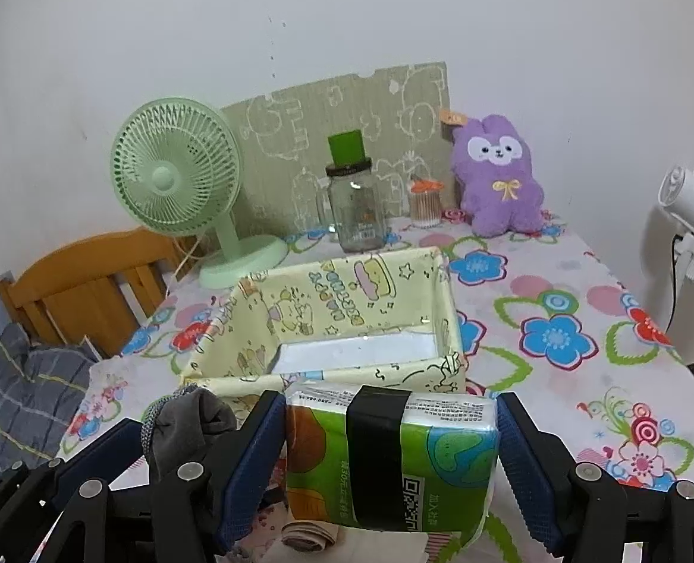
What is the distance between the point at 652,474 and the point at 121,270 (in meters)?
1.009

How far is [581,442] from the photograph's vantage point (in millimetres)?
213

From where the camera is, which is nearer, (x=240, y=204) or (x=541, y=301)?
(x=541, y=301)

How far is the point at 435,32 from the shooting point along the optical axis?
1.697 feet

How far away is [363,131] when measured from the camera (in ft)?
2.051

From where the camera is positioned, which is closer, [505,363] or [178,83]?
[505,363]

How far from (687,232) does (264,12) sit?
891 millimetres

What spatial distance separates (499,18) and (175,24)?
605 millimetres

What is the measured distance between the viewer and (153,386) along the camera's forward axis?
1.312ft

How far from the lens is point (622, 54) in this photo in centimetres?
45.7

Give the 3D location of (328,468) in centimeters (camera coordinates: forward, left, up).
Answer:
(10.7, 0.7, -5.9)

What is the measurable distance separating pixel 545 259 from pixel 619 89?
17.34 inches

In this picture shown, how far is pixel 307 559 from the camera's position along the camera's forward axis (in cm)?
15.2

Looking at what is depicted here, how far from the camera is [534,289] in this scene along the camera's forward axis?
1.294 ft

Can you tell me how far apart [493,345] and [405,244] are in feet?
0.895

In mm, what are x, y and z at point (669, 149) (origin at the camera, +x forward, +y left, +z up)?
(525, -686, 308)

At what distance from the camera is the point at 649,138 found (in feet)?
1.730

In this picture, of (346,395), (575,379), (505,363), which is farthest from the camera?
(505,363)

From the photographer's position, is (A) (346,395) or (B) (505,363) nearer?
(A) (346,395)

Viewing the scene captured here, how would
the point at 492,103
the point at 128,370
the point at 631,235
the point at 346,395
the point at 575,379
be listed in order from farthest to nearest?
1. the point at 631,235
2. the point at 492,103
3. the point at 128,370
4. the point at 575,379
5. the point at 346,395

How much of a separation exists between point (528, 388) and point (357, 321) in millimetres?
176

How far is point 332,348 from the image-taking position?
36.9 centimetres

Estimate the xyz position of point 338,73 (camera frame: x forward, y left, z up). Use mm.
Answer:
(576, 24, 369)
